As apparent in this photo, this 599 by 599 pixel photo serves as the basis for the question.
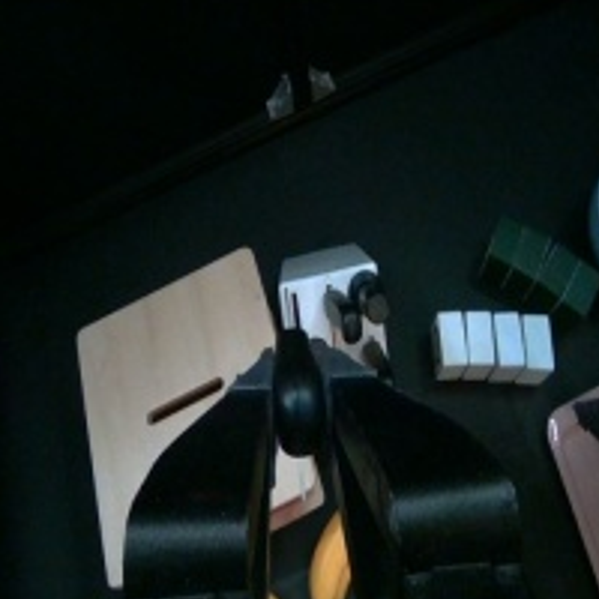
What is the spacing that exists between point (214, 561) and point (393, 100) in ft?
1.678

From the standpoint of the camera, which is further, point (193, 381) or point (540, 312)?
point (540, 312)

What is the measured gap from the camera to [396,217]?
485 mm

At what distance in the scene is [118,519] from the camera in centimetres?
31.7

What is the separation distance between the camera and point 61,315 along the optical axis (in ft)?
1.627

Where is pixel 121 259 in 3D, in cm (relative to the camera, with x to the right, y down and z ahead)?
(-19.5, -3.3, 50.7)

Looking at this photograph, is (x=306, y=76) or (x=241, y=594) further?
(x=306, y=76)

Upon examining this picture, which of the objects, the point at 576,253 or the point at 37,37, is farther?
the point at 576,253

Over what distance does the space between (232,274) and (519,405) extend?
26.7 centimetres

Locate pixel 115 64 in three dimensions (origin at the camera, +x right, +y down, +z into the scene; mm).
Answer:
(-165, -158, 412)

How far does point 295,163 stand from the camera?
1.695 feet

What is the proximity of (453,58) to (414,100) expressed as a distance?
0.205ft

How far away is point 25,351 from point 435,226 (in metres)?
0.440

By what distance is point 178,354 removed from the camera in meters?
0.348

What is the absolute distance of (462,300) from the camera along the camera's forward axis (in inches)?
17.81

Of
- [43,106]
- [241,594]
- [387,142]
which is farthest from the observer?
[387,142]

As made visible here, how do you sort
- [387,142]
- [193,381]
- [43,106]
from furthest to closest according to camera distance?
[387,142], [43,106], [193,381]

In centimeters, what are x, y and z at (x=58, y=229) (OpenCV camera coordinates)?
(-26.8, -5.9, 51.0)

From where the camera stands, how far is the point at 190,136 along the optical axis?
50.5 cm

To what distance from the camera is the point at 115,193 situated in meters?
0.511

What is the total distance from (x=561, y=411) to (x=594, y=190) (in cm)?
15.7

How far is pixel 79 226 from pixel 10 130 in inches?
4.43

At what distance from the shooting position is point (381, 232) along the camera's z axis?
481mm
